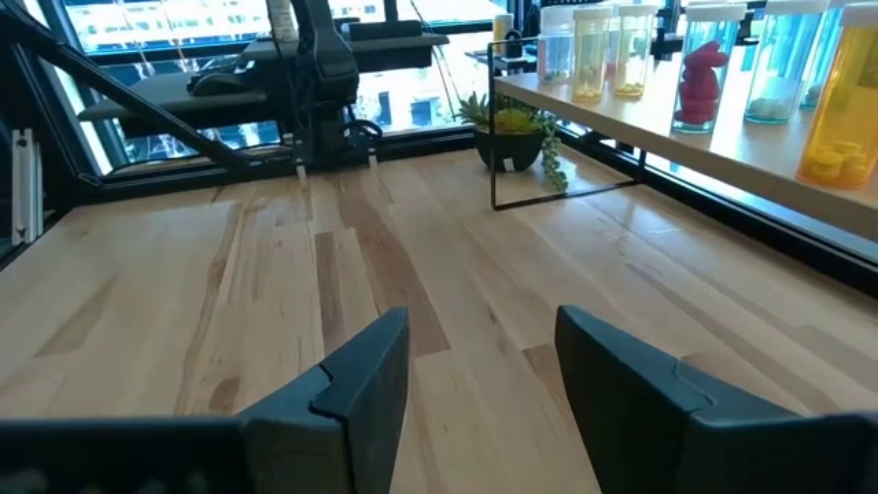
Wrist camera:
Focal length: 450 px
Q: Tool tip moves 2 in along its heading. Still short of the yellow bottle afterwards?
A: yes
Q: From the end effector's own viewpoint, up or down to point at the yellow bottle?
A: up
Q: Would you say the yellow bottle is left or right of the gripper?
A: right
